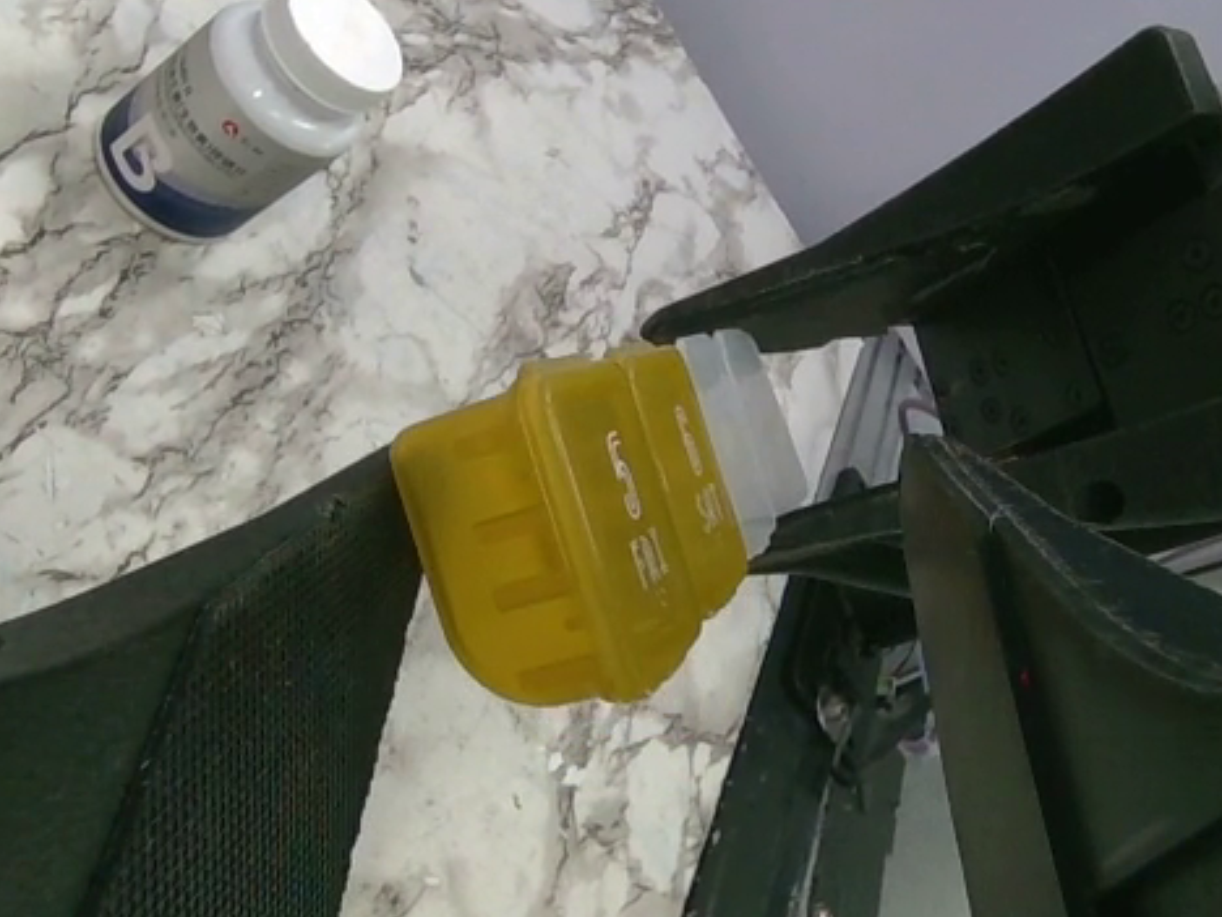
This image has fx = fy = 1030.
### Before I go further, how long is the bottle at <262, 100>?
About 0.094 metres

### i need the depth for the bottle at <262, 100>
About 0.278 metres

